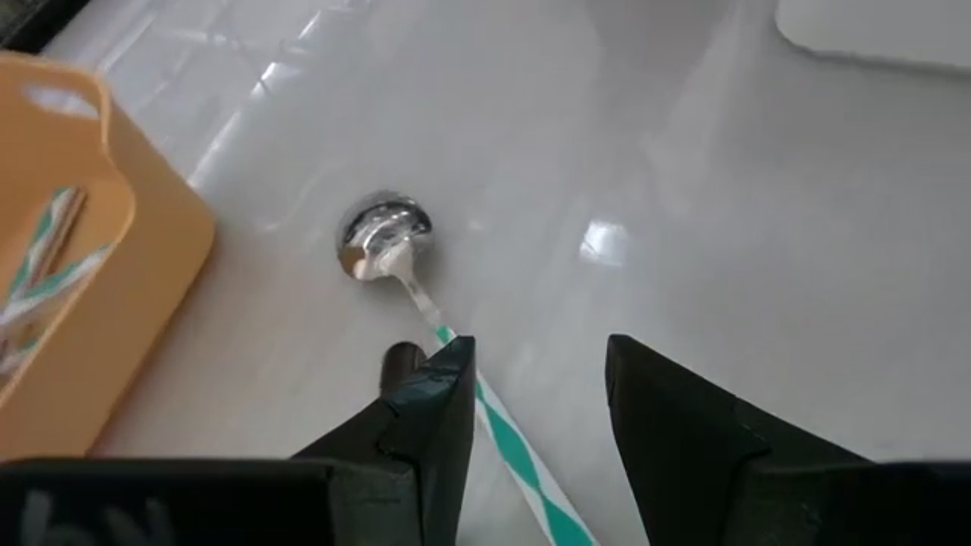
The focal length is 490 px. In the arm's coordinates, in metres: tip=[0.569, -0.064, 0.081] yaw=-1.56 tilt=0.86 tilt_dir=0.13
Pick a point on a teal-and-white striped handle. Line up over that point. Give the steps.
Teal-and-white striped handle: pixel (515, 449)
Going straight down, the gripper lands at: (550, 436)
Error right in the image ≈ -0.014 m
Error up in the image ≈ -0.005 m
Image right, in the arm's axes = (cos(yaw), sin(yaw)) = (cos(-1.56), sin(-1.56)) = (0.011, -1.000)
Image up, in the arm's axes = (-sin(yaw), cos(yaw)) = (1.000, 0.011)
Move = error right · image right + error up · image up = -0.014 · (0.011, -1.000) + (-0.005) · (1.000, 0.011) = (-0.005, 0.014) m
Goal = tip + move = (0.569, -0.064) + (-0.005, 0.014) = (0.564, -0.050) m
Distance to move = √((-0.005)² + 0.014²) = 0.015 m
Lined up before moving (within 0.02 m)? 0.015 < 0.02, so yes
